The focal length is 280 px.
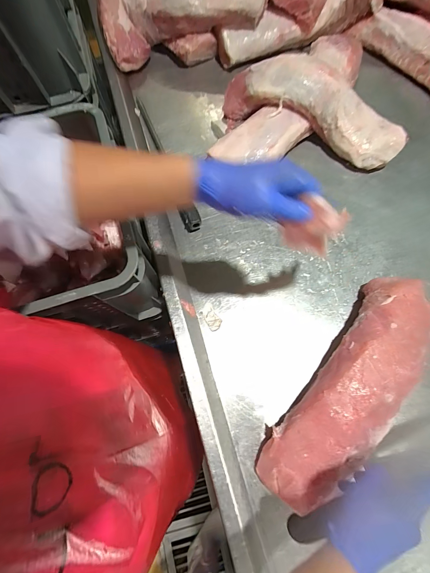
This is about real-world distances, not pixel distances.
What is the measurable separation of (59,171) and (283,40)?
2.609 feet

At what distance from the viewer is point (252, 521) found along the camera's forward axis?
452mm

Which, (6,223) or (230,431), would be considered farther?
(230,431)

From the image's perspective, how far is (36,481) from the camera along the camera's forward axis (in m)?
0.186

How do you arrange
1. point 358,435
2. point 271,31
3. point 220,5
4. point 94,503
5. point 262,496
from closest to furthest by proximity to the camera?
1. point 94,503
2. point 358,435
3. point 262,496
4. point 220,5
5. point 271,31

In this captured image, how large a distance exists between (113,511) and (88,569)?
4.4cm

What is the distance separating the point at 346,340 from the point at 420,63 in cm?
76.4

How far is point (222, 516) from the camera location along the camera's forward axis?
0.444 meters

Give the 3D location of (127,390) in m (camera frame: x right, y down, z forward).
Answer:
(-0.109, 0.130, 0.348)

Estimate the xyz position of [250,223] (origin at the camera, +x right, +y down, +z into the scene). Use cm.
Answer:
(7.9, -13.9, 61.6)

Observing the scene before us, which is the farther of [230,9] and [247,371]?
[230,9]

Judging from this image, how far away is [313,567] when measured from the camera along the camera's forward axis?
0.948 feet

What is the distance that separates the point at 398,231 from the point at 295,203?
0.435 meters

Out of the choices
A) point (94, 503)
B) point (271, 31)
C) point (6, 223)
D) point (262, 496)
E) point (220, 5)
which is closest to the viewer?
point (94, 503)

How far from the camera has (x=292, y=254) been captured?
60.1 centimetres

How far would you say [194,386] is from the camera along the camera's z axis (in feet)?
1.660

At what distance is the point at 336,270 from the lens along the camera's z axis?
590 millimetres

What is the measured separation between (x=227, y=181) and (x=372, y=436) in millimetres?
437

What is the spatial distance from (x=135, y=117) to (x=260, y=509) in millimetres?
961

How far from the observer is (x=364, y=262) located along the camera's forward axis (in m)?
0.594

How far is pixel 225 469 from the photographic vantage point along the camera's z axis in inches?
18.16

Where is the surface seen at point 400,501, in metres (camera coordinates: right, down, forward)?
(0.223, 0.258, 0.336)

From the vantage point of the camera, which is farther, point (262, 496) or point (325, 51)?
point (325, 51)
